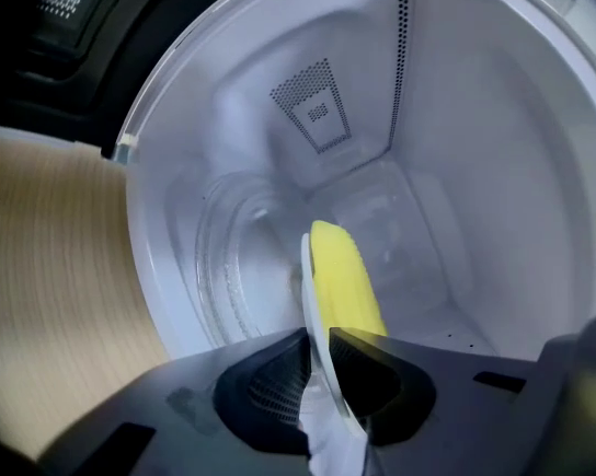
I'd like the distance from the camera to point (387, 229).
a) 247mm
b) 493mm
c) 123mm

a

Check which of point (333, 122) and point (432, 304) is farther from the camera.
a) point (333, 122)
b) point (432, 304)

b

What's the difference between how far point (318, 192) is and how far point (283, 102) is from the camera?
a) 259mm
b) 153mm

b

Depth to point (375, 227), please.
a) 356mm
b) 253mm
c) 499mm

b

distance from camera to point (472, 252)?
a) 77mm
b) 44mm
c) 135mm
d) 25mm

c

